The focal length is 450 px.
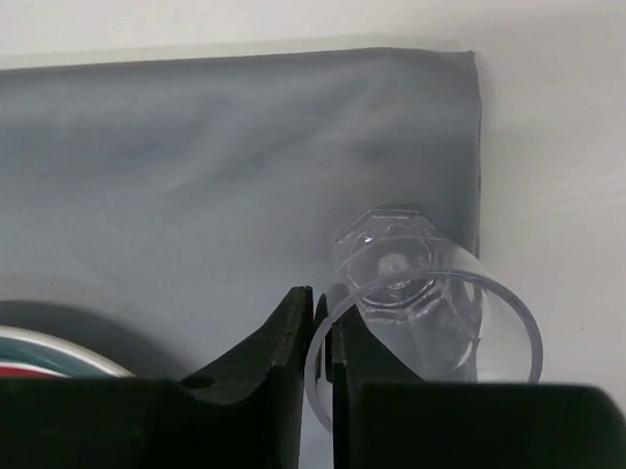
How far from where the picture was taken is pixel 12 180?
0.605 feet

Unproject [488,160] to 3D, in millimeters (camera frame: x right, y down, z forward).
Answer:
(72, -30, 182)

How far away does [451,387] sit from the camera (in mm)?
32

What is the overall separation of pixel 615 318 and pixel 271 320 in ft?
0.538

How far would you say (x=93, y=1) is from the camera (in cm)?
17.9

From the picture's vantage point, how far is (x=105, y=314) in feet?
0.626

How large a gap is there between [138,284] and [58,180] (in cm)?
5.1

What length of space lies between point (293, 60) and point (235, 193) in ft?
0.184

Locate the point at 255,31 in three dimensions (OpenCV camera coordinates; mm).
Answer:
(-22, -79, 177)

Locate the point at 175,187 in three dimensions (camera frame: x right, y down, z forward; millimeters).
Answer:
(-54, -19, 183)

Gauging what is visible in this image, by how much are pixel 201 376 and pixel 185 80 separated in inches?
5.22

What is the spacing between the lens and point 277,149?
18.0 centimetres

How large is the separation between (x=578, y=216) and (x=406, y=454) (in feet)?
0.619

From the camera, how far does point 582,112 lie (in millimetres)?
178

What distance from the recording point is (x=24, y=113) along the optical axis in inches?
7.11

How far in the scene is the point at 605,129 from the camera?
0.587ft

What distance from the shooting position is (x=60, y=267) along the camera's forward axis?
0.189 m

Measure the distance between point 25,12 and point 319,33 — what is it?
11.3 centimetres
